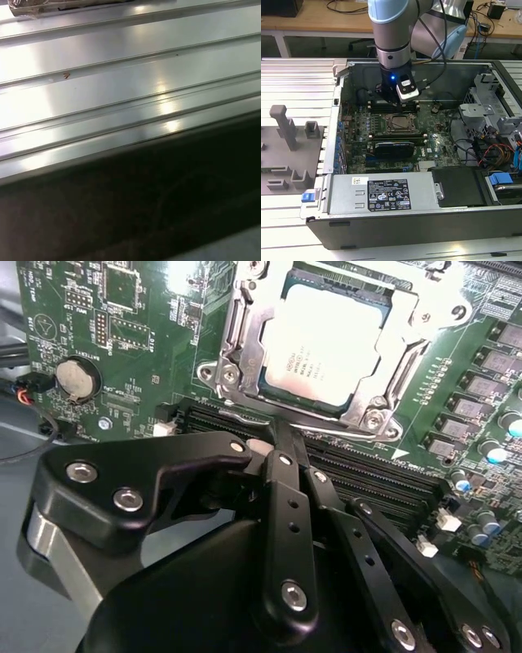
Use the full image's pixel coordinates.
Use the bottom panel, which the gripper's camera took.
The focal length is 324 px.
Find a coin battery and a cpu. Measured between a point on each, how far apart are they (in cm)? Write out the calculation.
Coin battery: pixel (75, 379), depth ≈ 16.7 cm
Cpu: pixel (322, 347), depth ≈ 13.6 cm
Gap in the image plane ≈ 12.2 cm
Depth gap = 16.7 - 13.6 = 3.1 cm
Straight-line distance = √(gap in the image plane² + depth gap²) = √(12.2² + 3.1²) = 12.6 cm
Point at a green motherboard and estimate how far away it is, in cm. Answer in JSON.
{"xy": [148, 310], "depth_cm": 14.9}
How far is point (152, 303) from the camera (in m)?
0.147
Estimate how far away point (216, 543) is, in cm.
7.7
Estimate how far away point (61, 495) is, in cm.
6.4
